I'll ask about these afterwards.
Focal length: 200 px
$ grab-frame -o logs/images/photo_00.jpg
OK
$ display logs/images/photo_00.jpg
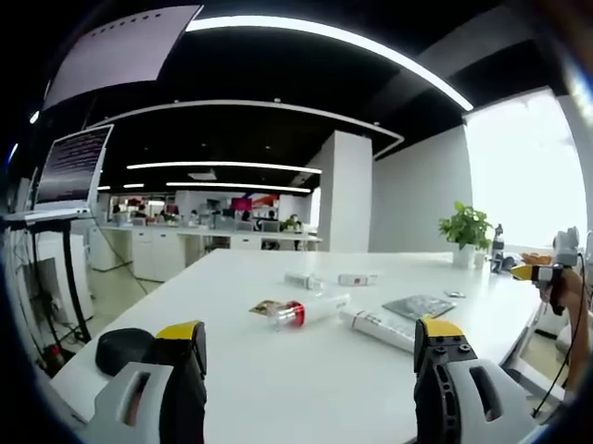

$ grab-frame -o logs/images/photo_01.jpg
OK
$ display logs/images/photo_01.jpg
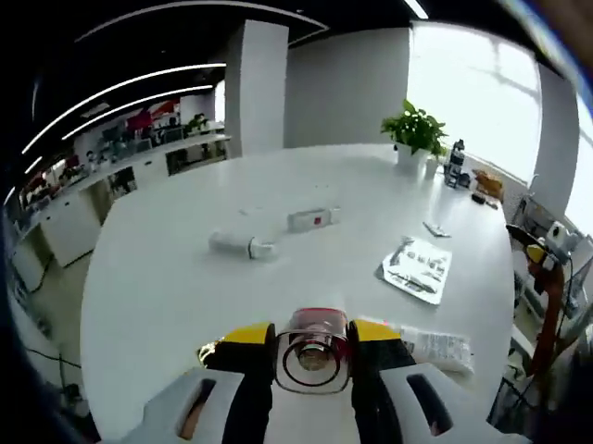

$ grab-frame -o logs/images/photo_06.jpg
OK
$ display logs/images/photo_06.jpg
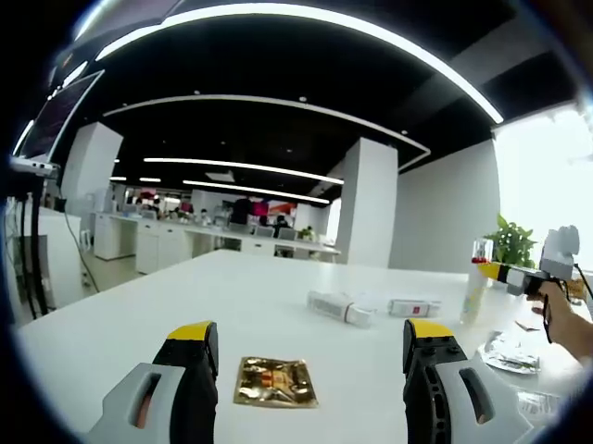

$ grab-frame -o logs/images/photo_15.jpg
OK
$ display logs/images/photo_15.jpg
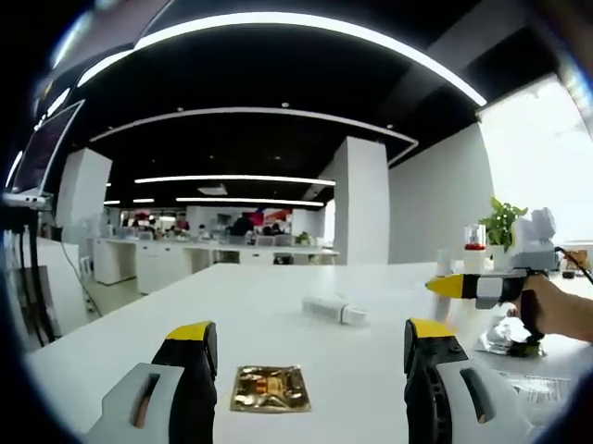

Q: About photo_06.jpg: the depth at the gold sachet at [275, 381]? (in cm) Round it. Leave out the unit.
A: 13
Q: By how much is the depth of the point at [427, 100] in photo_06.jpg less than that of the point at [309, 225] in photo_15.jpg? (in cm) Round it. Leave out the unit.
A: 347
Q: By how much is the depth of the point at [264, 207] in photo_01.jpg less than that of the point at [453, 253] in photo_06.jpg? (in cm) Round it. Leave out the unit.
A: 172
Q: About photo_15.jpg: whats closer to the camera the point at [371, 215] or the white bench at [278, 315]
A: white bench at [278, 315]
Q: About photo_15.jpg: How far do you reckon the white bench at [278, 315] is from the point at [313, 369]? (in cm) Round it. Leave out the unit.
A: 17
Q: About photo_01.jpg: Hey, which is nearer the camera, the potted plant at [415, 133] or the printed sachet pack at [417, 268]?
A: printed sachet pack
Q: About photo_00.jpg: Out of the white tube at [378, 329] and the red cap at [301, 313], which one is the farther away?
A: red cap
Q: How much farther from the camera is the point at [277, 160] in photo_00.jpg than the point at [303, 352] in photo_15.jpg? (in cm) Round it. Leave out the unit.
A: 437
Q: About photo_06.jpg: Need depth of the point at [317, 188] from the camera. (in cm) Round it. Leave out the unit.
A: 523
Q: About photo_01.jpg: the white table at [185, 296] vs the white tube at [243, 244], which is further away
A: white tube
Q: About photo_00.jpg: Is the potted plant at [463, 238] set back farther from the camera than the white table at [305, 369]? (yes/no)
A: Yes
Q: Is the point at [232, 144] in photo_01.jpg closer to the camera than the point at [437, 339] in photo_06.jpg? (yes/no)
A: No
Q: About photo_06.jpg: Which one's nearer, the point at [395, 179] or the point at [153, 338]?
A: point at [153, 338]
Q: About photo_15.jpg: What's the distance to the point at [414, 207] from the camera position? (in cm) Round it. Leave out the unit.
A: 316
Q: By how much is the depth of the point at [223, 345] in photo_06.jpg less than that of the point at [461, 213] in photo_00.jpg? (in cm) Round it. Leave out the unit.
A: 69
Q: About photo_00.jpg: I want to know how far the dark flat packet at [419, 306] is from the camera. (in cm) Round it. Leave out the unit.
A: 37
